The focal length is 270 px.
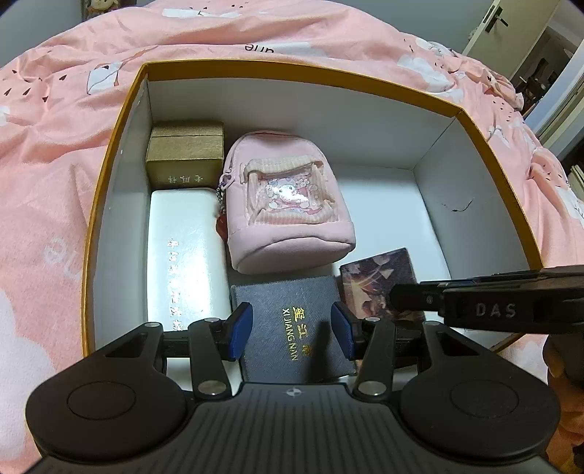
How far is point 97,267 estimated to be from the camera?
3.43 inches

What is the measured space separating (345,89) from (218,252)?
0.528 feet

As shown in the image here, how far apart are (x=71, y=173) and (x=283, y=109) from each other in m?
0.173

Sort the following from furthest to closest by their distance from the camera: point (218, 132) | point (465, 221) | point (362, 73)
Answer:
point (362, 73) → point (465, 221) → point (218, 132)

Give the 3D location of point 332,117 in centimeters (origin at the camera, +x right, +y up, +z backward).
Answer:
(3.5, 11.0, -21.8)

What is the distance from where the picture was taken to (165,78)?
150 mm

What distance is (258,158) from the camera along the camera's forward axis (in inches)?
7.73

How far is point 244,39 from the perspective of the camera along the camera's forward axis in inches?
13.72

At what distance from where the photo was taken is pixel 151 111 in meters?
0.171

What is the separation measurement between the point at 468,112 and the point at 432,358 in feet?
2.271

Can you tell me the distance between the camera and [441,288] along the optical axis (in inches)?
5.43

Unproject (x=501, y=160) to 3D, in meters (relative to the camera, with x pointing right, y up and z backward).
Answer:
(0.372, 0.148, -0.363)

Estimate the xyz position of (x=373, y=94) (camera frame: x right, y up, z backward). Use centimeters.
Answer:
(6.8, 12.6, -19.8)

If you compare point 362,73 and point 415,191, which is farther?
point 362,73

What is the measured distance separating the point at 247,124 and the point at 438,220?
0.742 feet

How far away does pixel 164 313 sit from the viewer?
0.515ft

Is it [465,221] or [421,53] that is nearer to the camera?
[465,221]

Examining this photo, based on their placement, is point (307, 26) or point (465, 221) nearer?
point (465, 221)

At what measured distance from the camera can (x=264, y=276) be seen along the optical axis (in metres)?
0.189

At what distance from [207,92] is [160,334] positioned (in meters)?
0.169

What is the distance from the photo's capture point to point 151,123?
0.584 ft

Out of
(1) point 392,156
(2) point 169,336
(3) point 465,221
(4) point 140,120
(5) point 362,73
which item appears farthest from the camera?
(5) point 362,73

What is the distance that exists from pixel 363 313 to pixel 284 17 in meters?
0.490
